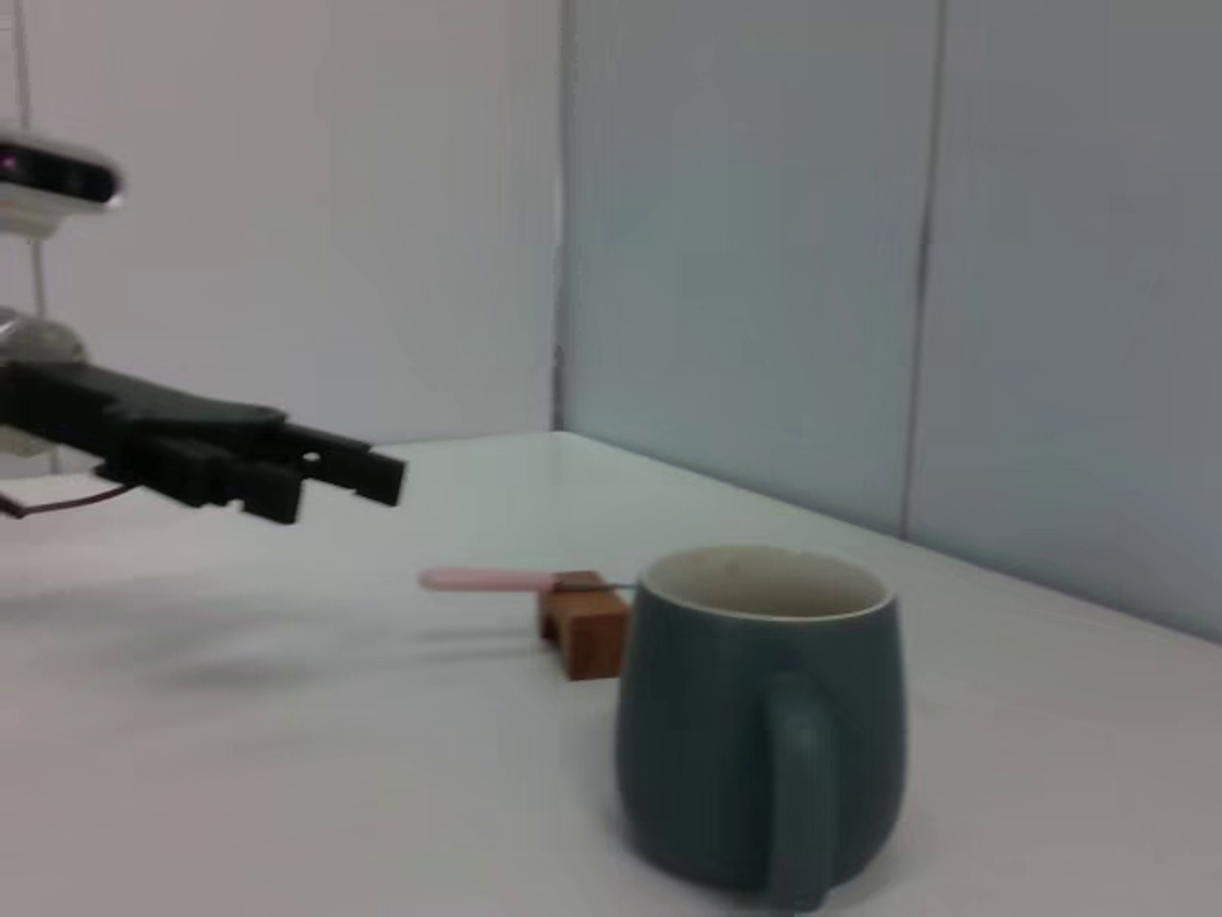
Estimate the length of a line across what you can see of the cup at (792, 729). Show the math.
Physical size ≈ 8.6 cm
Endpoints: (619, 713), (903, 740)
Apparent size = √((903 − 619)² + (740 − 713)²) = 285 px
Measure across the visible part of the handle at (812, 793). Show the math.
Physical size ≈ 1.6 cm
Endpoints: (773, 794), (836, 793)
Apparent size = √((836 − 773)² + (794 − 793)²) = 63 px
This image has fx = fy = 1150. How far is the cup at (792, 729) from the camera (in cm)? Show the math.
Depth = focal length × physical size ÷ apparent size = 1150 × 8.6 ÷ 285 = 34.7 cm
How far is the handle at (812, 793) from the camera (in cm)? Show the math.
Depth = focal length × physical size ÷ apparent size = 1150 × 1.6 ÷ 63 = 29.2 cm
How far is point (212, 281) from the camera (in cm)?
87.3
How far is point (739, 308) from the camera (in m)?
0.860
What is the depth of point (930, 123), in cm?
69.9
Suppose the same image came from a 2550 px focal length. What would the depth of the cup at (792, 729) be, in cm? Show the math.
Depth = focal length × physical size ÷ apparent size = 2550 × 8.6 ÷ 285 = 76.9 cm
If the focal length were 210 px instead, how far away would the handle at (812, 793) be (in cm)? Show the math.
Depth = focal length × physical size ÷ apparent size = 210 × 1.6 ÷ 63 = 5.3 cm
